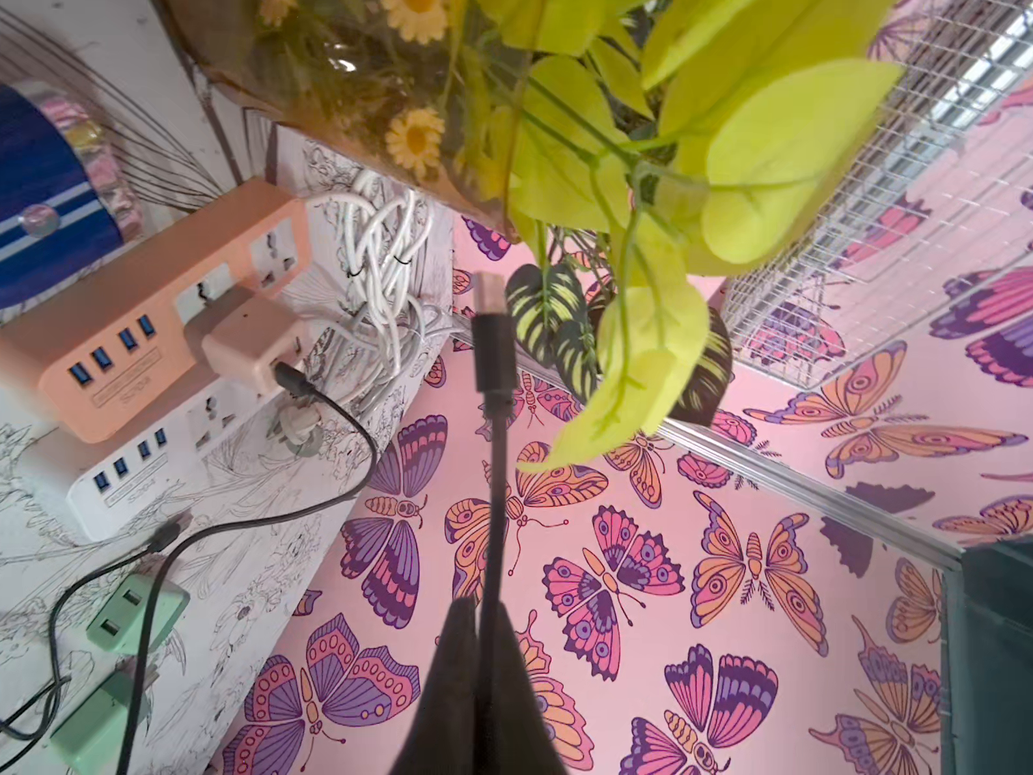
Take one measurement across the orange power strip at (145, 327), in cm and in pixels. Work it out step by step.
True size ≈ 15.6 cm
Edge pixels: (30, 396), (308, 230)
Apparent size = √((308 - 30)² + (396 - 230)²) = 324 px
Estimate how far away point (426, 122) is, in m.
0.17
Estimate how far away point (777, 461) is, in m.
0.77
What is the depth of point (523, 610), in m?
0.68
